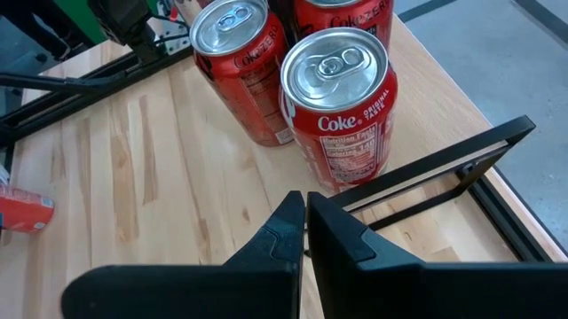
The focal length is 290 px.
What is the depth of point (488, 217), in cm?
32.6
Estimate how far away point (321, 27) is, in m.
0.18
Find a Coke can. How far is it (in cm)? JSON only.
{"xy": [339, 106], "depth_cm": 13.8}
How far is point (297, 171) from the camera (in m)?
0.42
